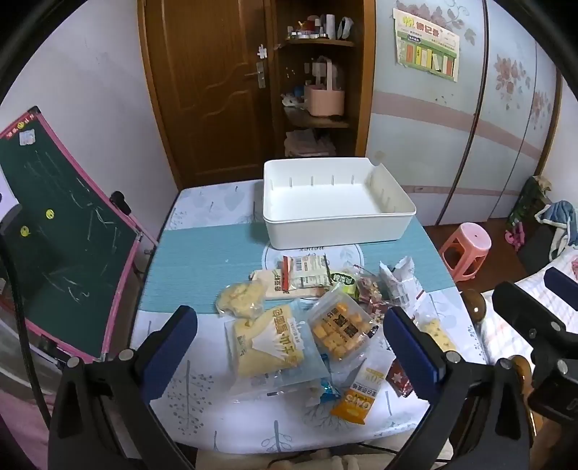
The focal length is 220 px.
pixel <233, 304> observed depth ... 341 mm
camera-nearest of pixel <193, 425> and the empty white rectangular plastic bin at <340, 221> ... pixel <193, 425>
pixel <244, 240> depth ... 487 mm
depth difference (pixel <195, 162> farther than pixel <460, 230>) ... 582 mm
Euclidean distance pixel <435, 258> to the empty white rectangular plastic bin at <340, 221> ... 256 mm
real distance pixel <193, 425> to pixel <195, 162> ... 1752 mm
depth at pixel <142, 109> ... 1041 mm
